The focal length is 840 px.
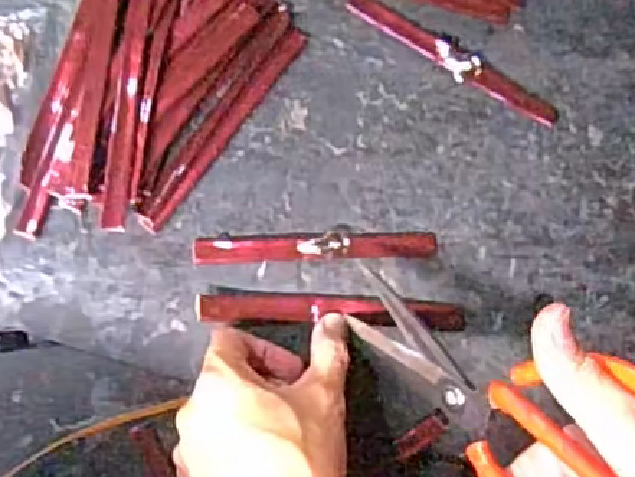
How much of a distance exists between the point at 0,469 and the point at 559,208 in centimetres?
35.8

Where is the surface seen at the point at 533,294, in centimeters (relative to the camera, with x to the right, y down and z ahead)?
(12.7, 3.3, 49.4)

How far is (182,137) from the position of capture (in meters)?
0.48

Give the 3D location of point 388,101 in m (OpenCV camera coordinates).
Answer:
(0.042, -0.082, 0.505)

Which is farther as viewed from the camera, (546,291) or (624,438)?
(546,291)

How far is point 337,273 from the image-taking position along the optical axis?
1.596 feet

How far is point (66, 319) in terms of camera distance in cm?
47.9

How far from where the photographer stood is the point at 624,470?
12.77 inches

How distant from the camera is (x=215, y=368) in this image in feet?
1.41

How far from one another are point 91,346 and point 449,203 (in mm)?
224

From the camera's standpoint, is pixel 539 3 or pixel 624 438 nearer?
pixel 624 438

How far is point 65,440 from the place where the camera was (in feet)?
1.60

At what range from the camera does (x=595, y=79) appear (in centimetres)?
51.2

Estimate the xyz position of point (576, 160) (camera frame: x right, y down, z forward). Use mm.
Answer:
(155, -47, 505)

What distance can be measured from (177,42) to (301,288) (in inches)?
6.21

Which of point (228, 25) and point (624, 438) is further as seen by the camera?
point (228, 25)

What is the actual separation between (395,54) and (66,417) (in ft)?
0.95

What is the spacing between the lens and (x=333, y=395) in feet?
1.41

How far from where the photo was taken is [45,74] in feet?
1.59

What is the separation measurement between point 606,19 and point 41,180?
13.82 inches

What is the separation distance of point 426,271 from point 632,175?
138 mm
